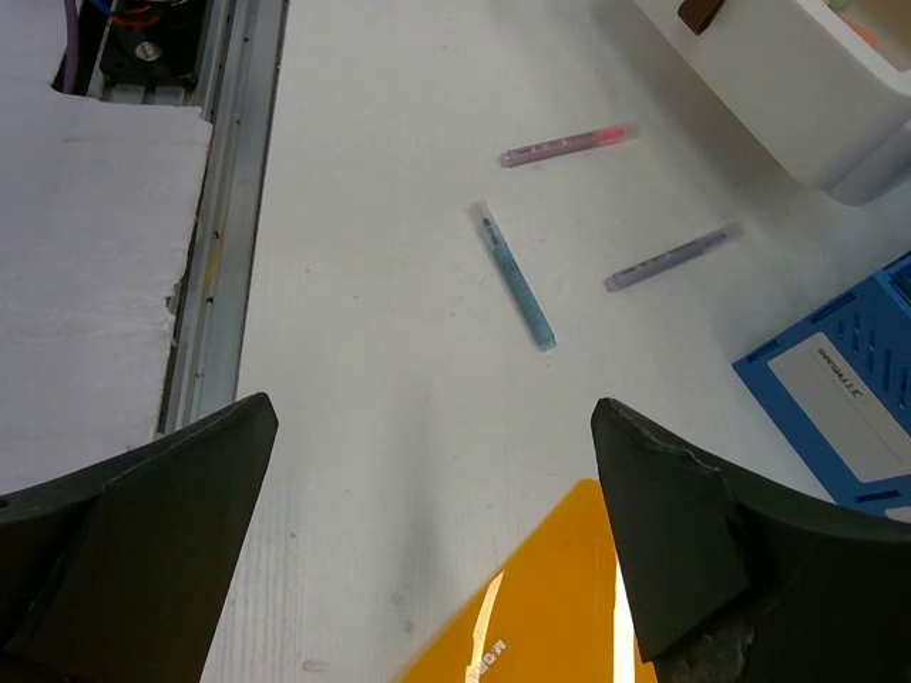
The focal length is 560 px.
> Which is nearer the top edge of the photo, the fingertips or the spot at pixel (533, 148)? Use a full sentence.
The spot at pixel (533, 148) is nearer the top of the photo than the fingertips.
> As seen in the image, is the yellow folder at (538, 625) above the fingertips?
No.
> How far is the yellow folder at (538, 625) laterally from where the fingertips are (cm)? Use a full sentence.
The left-right offset of the yellow folder at (538, 625) with respect to the end effector is 5.2cm right.
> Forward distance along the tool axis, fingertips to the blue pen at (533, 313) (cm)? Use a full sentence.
For the fingertips to be even with the blue pen at (533, 313), the arm must advance 17.4cm.
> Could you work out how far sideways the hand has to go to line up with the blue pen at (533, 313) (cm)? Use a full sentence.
The side-to-side move that centers the gripper on the blue pen at (533, 313) is 5.7cm right.
